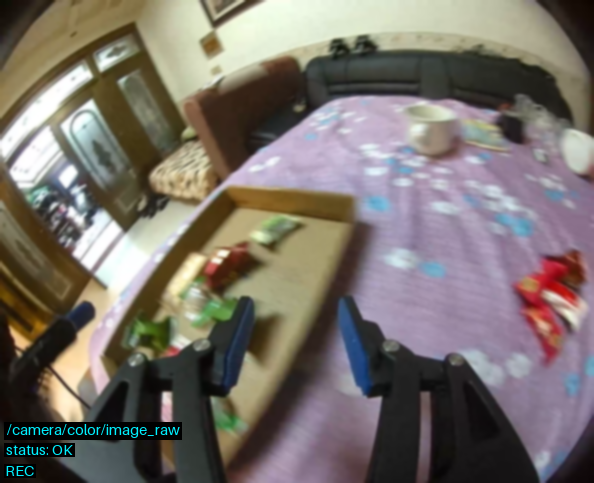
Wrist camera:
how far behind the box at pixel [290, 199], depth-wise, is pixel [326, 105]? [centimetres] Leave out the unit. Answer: 27.7
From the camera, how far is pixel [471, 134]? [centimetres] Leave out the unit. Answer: 29.1
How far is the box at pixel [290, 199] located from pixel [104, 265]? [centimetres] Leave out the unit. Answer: 302.7
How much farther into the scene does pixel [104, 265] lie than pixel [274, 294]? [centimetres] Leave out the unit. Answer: 189.5
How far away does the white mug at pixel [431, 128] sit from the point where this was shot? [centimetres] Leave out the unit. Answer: 25.1
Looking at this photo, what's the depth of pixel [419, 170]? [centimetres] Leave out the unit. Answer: 27.3
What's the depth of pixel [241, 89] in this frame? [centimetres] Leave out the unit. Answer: 113.9
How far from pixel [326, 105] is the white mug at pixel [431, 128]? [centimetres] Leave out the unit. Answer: 39.3
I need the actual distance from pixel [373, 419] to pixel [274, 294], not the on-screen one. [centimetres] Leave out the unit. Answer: 14.7
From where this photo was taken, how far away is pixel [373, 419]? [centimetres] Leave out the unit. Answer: 12.4
